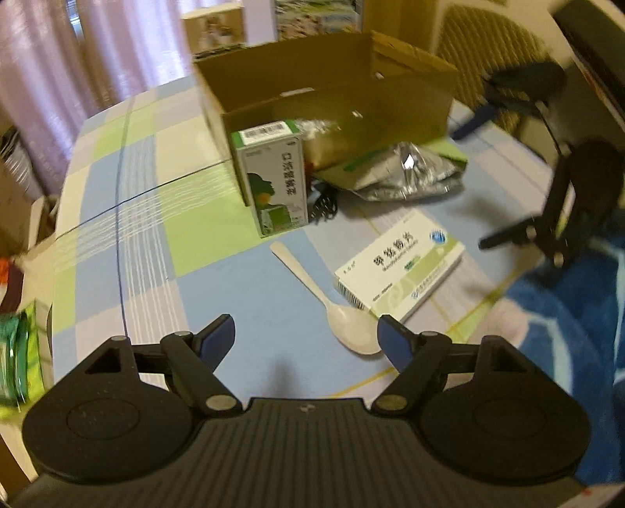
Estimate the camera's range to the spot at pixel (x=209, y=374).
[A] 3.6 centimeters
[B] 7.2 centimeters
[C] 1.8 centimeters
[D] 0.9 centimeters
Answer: B
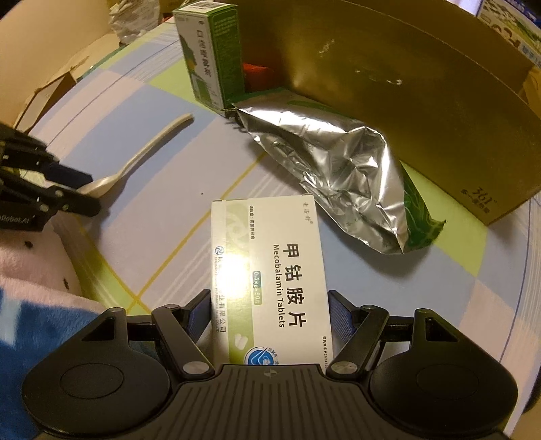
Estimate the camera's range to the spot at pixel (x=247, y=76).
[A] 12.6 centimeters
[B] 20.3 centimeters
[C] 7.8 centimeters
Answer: B
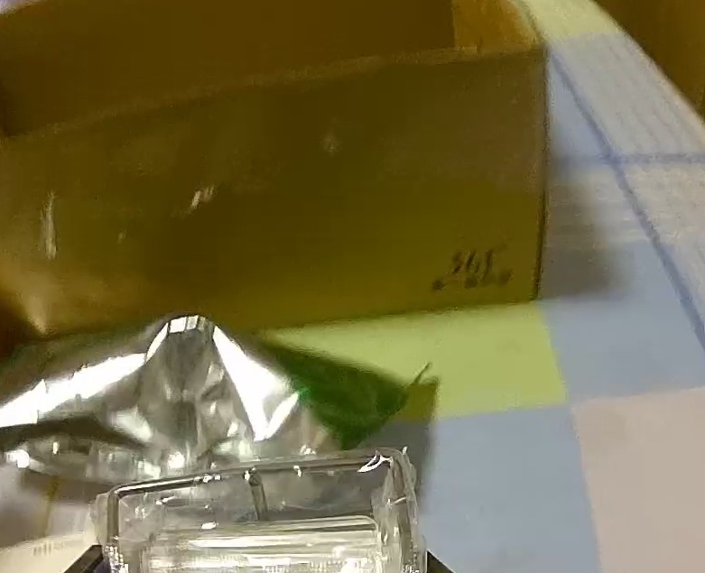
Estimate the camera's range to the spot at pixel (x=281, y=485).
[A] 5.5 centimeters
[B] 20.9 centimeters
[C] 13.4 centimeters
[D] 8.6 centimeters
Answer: C
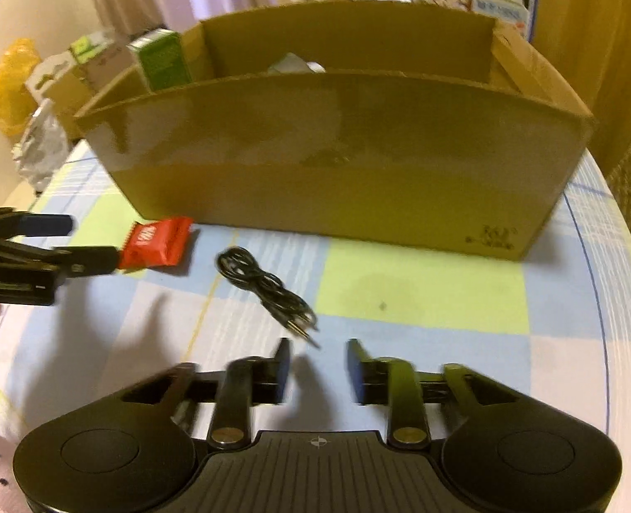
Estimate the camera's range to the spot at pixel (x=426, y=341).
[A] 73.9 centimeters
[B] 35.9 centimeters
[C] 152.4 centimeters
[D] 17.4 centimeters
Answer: D
